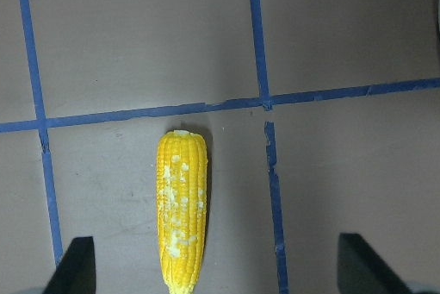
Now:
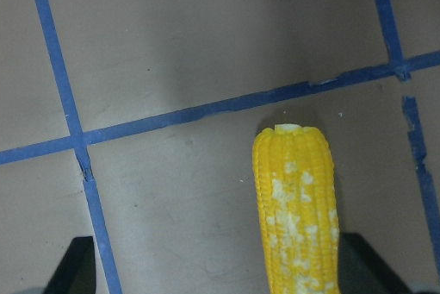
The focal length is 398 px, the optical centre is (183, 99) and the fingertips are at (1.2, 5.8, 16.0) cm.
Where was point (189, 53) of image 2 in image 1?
[126, 72]
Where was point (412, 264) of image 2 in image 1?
[258, 235]
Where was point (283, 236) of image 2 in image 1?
[166, 203]
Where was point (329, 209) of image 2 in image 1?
[198, 188]
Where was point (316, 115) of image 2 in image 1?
[207, 127]
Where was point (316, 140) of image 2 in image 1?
[195, 143]
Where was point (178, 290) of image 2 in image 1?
[99, 235]
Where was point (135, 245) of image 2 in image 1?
[73, 201]
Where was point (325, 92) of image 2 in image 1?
[214, 112]
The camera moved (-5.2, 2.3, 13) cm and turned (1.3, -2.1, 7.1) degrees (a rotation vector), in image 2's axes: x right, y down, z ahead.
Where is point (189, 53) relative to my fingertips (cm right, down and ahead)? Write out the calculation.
Same point in image 1: (126, 72)
Lens distortion: small
Corrected for the turn = (126, 72) rotated by (-1.3, 2.1, -7.1) degrees = (139, 87)
Parallax in x = 139 - 189 = -50 px
Pixels from centre = 139 - 183 = -44 px
Depth = (focal length × move right - pixels from centre × move ahead) / parallax = (398 × (-5.2) - (-44) × 13) / (-50) = (-2069.6 - (-572)) / (-50) = -1497.6 / (-50) = 30.0 cm
Right of the camera = (x - centre x) × depth / focal length = (189 - 183) × 30.0 / 398 = 0.5 cm
Down from the camera = (y - centre y) × depth / focal length = (53 - 99) × 30.0 / 398 = -3.5 cm
Offset = (right, down, depth) - fingertips = (0.5, -3.5, 30.0) - (1.2, 5.8, 16.0) = (-0.7, -9.3, 14.0) cm
Between the fingers? no
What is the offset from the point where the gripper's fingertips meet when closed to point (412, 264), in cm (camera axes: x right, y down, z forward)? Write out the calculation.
Same point in image 1: (258, 235)
Lens distortion: small
Corrected for the turn = (258, 235) rotated by (-1.3, 2.1, -7.1) degrees = (291, 235)
Parallax in x = 291 - 412 = -121 px
Pixels from centre = 291 - 183 = 108 px
Depth = (focal length × move right - pixels from centre × move ahead) / parallax = (398 × (-5.2) - 108 × 13) / (-121) = (-2069.6 - 1404) / (-121) = -3473.6 / (-121) = 28.7 cm
Right of the camera = (x - centre x) × depth / focal length = (412 - 183) × 28.7 / 398 = 16.5 cm
Down from the camera = (y - centre y) × depth / focal length = (264 - 99) × 28.7 / 398 = 11.9 cm
Offset = (right, down, depth) - fingertips = (16.5, 11.9, 28.7) - (1.2, 5.8, 16.0) = (15.3, 6.1, 12.7) cm
Between the fingers? no
